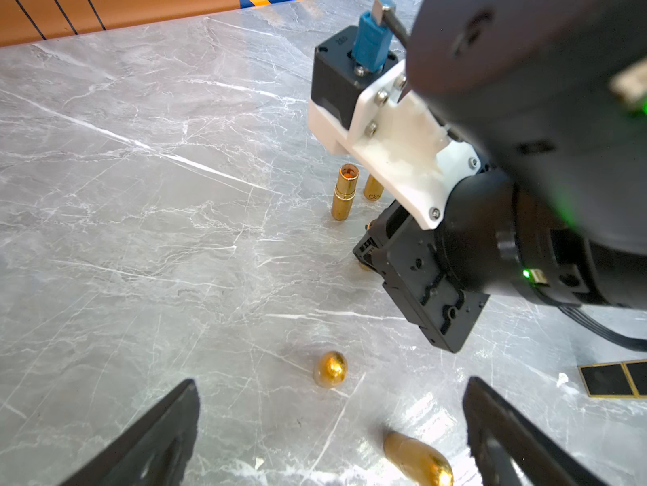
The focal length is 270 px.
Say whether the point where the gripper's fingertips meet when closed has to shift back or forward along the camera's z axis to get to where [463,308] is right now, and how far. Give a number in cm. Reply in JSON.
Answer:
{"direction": "forward", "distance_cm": 4.4}

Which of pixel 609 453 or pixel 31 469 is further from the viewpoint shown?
pixel 609 453

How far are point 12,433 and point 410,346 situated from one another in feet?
0.91

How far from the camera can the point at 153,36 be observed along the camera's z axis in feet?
1.23

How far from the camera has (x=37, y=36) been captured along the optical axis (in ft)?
1.23

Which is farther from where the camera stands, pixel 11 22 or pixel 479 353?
pixel 11 22

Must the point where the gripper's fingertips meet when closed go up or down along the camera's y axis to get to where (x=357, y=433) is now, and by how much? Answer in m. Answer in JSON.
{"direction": "down", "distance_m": 0.079}

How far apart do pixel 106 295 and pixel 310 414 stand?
184 millimetres

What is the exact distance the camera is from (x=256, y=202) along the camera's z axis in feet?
0.90

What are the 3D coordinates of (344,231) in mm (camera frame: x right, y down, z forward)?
(21, -11, 266)

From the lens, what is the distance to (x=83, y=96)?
0.32 metres

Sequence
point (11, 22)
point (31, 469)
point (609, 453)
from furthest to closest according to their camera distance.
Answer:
point (11, 22) > point (609, 453) > point (31, 469)

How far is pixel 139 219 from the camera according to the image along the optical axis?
25.6 centimetres

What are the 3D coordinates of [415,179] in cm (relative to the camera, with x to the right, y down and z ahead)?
(4.4, -2.9, 12.8)

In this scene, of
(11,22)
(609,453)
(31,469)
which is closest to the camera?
(31,469)

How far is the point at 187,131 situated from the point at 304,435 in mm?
299

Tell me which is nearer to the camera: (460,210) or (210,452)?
(460,210)

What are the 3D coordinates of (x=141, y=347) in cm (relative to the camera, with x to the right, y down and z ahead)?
(-13.6, 7.3, 21.2)

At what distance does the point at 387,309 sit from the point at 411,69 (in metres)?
0.20

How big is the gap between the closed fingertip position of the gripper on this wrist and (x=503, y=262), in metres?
0.08

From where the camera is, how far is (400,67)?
121 mm

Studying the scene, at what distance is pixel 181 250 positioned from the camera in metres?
0.25

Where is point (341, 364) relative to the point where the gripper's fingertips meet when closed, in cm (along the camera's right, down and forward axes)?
(0.6, 1.4, 5.4)

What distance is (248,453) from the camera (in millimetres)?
189

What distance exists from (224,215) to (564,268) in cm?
25.0

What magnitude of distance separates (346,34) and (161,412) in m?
0.15

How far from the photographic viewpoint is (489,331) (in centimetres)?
23.6
